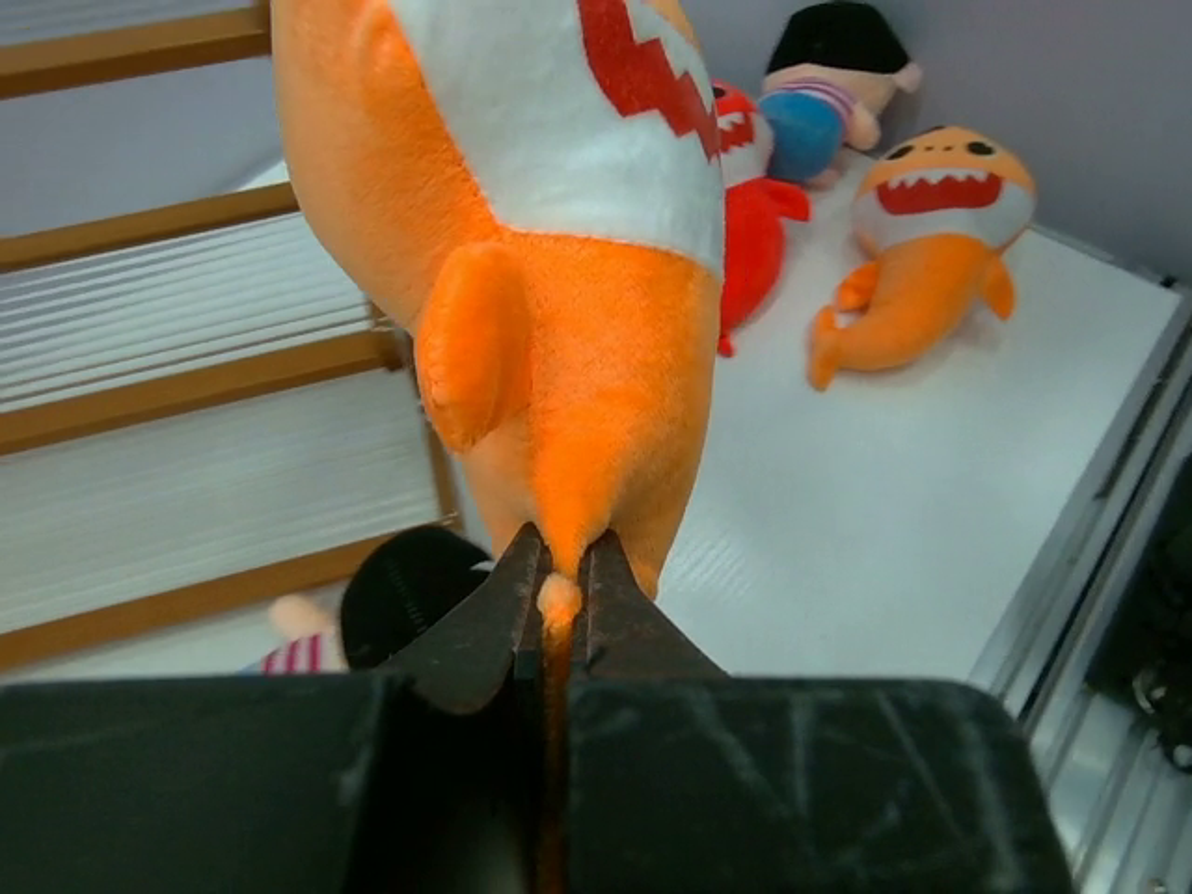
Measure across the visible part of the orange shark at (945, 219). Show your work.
Physical size ≈ 18.1 cm
Edges: (896, 366), (975, 133)
Size in pixels = √((975 − 896)² + (366 − 133)²) = 246 px
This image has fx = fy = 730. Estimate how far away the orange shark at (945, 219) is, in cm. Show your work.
Depth = focal length × physical size / size in pixels = 730 × 18.1 / 246 = 53.7 cm
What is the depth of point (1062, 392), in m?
0.522
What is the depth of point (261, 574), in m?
0.436
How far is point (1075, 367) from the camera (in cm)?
53.3
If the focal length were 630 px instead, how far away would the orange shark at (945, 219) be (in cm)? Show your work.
Depth = focal length × physical size / size in pixels = 630 × 18.1 / 246 = 46.4 cm
